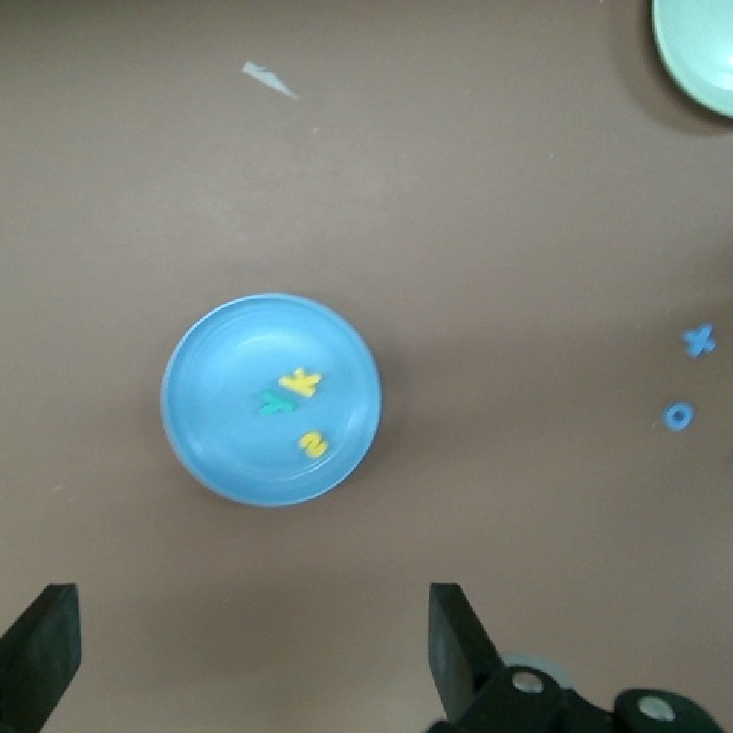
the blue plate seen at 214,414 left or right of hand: left
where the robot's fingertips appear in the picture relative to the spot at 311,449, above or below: below
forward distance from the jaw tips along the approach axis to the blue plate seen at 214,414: 393 millimetres
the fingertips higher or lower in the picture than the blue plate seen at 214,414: lower
